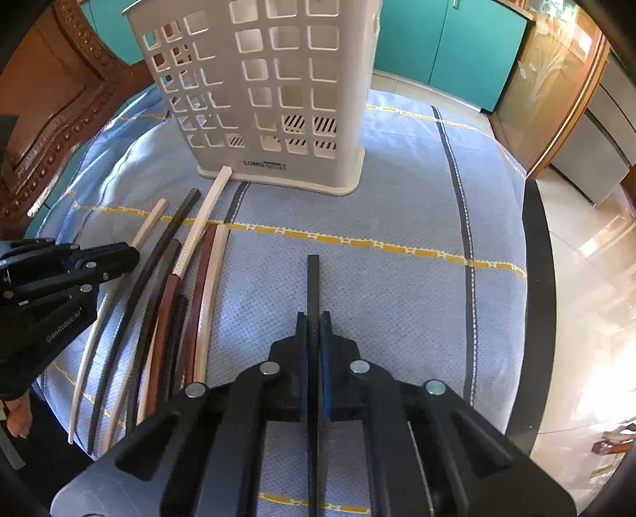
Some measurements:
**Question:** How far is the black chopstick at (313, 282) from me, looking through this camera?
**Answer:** About 14.1 cm.

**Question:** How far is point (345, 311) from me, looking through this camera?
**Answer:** About 13.6 cm.

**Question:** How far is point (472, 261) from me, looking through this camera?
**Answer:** About 14.5 cm.

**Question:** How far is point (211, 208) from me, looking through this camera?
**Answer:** About 16.0 cm.

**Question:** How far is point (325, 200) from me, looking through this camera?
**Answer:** About 17.0 cm.

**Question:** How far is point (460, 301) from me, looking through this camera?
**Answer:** About 13.4 cm.

